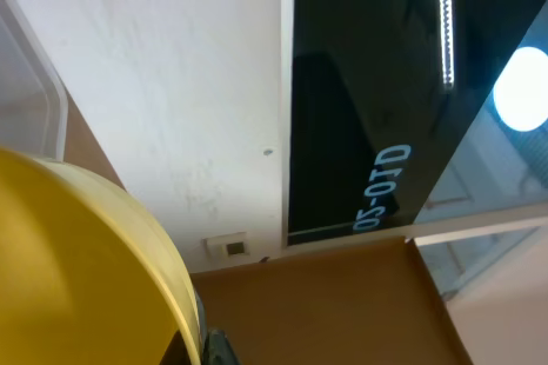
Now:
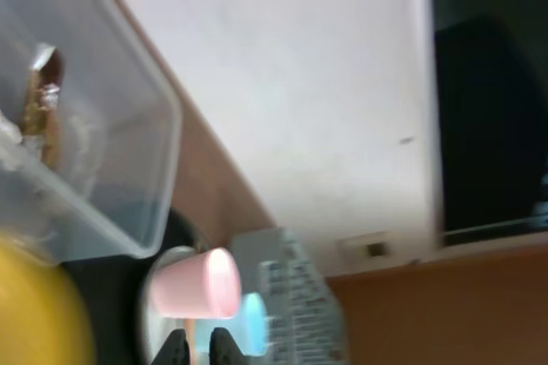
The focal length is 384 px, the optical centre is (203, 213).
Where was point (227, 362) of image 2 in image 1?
on the gripper
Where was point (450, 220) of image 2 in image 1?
[293, 223]
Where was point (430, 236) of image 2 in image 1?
[280, 236]
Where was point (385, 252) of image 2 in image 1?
[243, 250]
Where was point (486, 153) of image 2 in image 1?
[326, 168]
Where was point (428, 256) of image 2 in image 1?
[277, 254]
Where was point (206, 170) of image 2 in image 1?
[80, 164]
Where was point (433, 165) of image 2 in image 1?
[287, 174]
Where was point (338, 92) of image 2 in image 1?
[214, 100]
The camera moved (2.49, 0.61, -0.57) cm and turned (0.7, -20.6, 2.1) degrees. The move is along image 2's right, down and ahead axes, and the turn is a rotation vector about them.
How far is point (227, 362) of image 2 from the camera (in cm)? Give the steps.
Match in image 1: it moves with the camera, so can't triangulate
Estimated depth ≈ 7.4 cm
